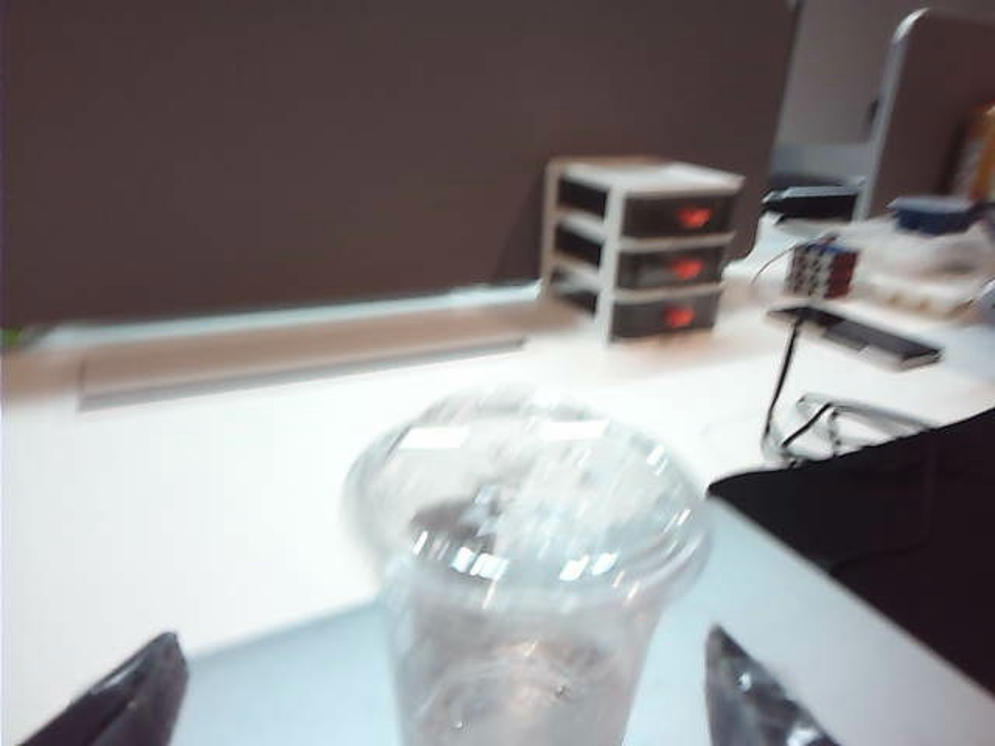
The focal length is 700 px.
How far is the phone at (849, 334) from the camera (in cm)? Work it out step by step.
Real size ≈ 17.1 cm
Opposite edges: (771, 309), (932, 362)
Apparent size = √((932 - 771)² + (362 - 309)²) = 169 px
Distance = focal length · real size / apparent size = 700 · 17.1 / 169 = 70.8 cm
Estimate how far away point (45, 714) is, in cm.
27.7
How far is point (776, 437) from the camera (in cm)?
52.8
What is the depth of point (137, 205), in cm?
59.7
